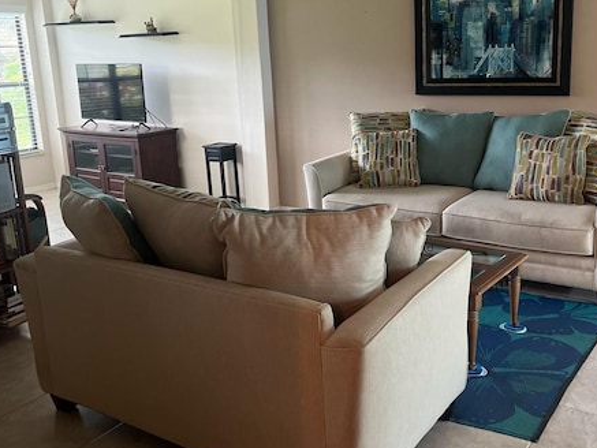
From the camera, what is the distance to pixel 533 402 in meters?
2.64

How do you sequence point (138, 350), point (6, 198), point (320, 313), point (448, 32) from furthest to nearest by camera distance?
point (448, 32)
point (6, 198)
point (138, 350)
point (320, 313)

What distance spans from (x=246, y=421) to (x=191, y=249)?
569 millimetres

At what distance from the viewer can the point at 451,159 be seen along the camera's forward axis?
14.2 ft

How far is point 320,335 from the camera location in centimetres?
183

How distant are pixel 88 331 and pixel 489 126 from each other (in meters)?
2.92

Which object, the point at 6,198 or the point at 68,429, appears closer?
the point at 68,429

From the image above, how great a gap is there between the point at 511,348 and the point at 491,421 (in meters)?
0.63

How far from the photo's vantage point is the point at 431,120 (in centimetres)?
446

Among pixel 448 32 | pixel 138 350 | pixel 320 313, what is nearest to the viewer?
pixel 320 313

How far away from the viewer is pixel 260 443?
2.07 metres

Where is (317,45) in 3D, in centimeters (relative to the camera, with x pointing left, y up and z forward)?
(-15, 139, 512)

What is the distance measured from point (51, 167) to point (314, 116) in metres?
3.45

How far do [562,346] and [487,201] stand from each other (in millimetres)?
1036

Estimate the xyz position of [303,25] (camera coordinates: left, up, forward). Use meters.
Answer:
(-0.04, 1.56, 5.14)

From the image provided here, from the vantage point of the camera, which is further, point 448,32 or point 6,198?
point 448,32

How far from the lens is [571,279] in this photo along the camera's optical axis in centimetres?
351

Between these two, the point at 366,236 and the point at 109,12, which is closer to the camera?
the point at 366,236

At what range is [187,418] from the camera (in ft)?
7.36

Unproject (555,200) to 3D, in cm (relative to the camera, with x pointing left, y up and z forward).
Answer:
(-146, 14, 370)

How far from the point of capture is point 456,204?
12.7ft

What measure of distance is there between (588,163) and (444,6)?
1.50m

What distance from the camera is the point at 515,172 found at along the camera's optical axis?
3865mm
